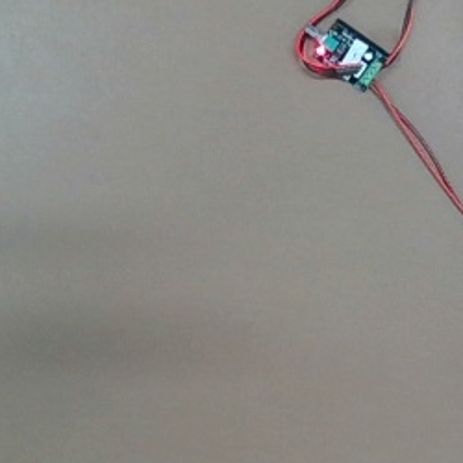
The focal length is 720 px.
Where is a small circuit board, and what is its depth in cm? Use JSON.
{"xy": [352, 50], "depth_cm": 54.4}
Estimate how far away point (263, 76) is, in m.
0.56
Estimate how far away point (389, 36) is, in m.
0.55
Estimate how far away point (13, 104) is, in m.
0.56
